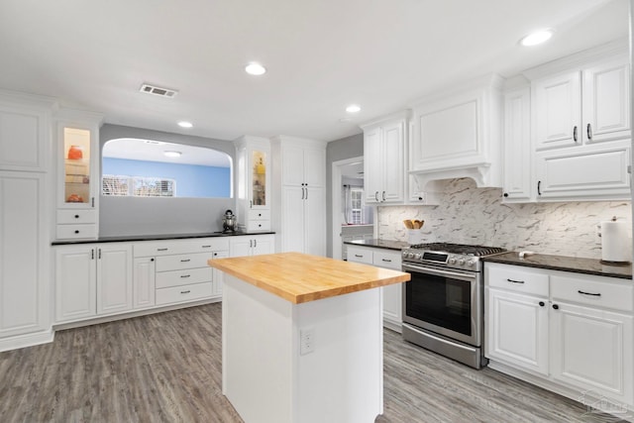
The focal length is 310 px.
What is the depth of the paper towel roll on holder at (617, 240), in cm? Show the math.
Edge pixels: (615, 216), (615, 263)
Real span ≈ 33.4 cm
Span in the image = 263 − 216 = 47 px
Distance from the camera = focal length × real span ÷ span in the image = 310 × 33.4 ÷ 47 = 220.3 cm
